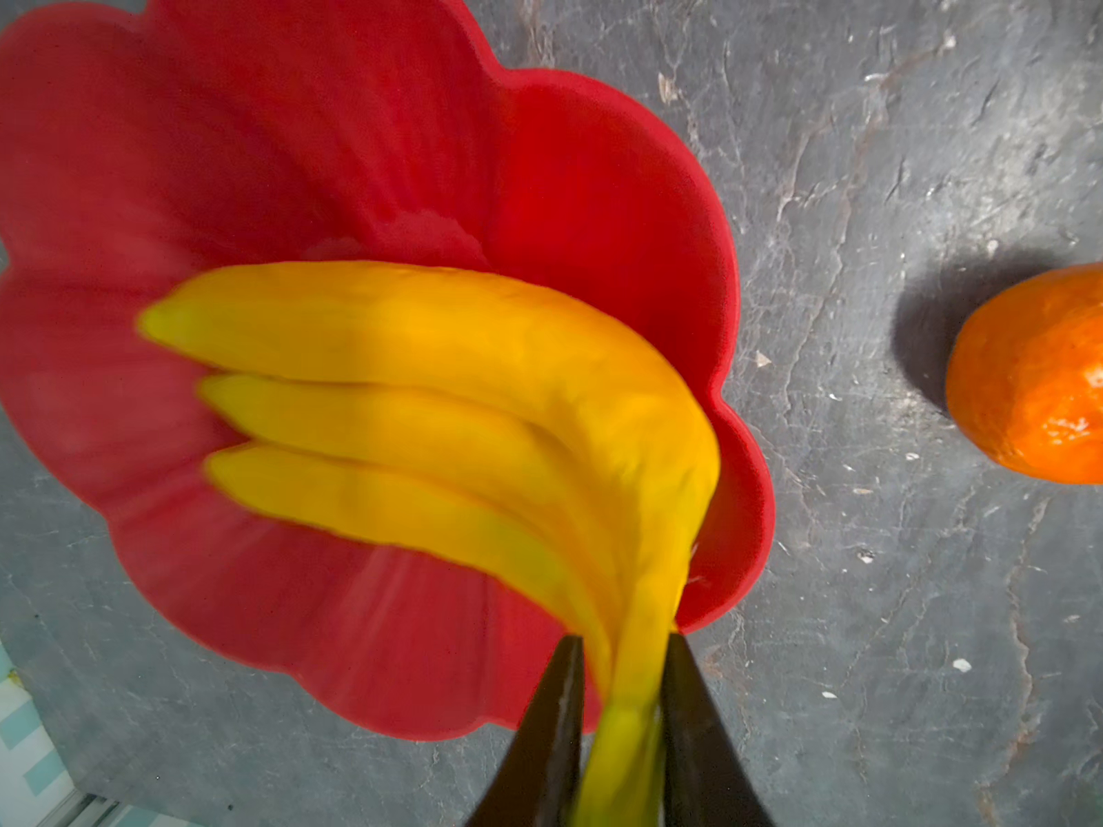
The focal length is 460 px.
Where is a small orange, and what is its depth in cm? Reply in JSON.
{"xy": [1090, 374], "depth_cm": 11.7}
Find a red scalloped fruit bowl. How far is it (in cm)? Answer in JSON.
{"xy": [194, 136], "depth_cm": 13.5}
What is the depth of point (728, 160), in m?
0.147
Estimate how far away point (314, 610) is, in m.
0.202
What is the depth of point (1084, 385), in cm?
11.7
